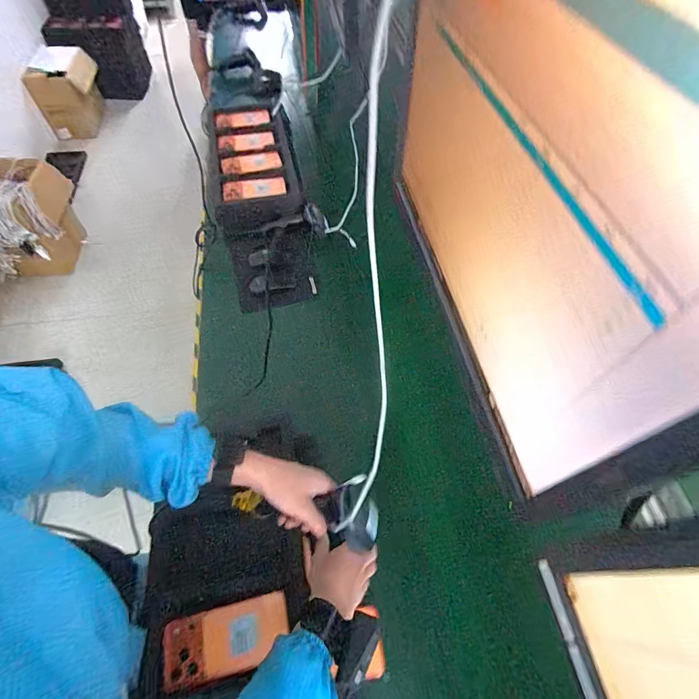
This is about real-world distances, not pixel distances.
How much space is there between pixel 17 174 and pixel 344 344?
1633mm

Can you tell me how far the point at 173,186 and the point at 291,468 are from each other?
2.053 m

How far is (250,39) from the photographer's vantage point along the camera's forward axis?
1685 mm

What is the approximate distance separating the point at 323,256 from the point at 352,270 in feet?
0.283

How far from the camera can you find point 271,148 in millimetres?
1057

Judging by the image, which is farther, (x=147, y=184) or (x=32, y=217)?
(x=147, y=184)

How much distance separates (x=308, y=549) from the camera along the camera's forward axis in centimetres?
52.7

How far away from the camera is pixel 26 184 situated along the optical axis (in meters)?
1.458

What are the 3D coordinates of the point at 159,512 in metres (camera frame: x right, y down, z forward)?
(-0.287, 0.247, 0.563)

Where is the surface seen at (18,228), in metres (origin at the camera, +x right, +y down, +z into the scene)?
(-1.290, -0.473, 1.469)

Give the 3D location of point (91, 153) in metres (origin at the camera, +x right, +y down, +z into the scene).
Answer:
(-1.380, -1.046, 2.022)

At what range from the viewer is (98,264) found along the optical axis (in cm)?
174.4

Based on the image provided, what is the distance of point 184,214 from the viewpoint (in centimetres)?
194.9

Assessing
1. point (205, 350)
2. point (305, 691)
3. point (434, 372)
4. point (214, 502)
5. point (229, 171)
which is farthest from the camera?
point (229, 171)

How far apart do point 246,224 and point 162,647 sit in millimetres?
829

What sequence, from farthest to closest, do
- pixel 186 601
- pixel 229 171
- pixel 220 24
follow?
pixel 220 24 > pixel 229 171 > pixel 186 601

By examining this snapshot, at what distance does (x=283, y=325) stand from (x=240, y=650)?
1.891ft

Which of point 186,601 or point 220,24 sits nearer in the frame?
point 186,601

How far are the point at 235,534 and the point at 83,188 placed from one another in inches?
82.91

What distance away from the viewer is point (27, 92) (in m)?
2.021

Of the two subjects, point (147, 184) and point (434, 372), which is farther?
point (147, 184)

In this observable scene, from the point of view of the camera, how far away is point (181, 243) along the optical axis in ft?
6.125

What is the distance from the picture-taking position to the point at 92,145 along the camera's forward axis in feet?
6.743
